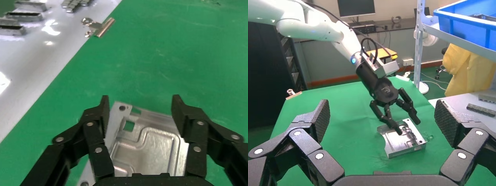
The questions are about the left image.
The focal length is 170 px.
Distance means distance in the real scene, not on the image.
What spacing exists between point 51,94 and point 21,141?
7.9cm

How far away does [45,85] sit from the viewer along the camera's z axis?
279 millimetres

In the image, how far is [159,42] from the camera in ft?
1.069

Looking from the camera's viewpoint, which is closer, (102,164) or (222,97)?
(102,164)

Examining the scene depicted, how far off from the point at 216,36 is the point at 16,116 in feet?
1.242

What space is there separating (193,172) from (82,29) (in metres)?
0.354

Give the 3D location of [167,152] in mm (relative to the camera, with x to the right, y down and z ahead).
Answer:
(52, 72, 201)

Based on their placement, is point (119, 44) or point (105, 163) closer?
point (105, 163)

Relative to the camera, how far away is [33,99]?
0.868 feet

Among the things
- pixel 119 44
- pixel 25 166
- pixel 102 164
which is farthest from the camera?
pixel 119 44

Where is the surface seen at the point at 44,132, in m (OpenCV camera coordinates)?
(-0.107, 0.053, 0.230)

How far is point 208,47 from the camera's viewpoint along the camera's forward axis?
0.312 m

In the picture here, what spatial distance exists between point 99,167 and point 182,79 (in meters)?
0.222

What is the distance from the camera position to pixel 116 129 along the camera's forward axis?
0.224 metres

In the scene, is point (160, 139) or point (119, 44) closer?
point (160, 139)

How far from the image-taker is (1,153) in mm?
217

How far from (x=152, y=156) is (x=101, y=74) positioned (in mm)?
154

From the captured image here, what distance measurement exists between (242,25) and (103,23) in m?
0.295

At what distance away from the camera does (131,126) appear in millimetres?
224

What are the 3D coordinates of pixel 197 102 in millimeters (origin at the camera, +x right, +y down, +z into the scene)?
(108, 14, 242)

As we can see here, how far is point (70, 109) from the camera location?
0.814 feet

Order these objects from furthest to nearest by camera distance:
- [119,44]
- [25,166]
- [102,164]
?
[119,44], [25,166], [102,164]

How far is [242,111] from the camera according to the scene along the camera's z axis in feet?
0.752
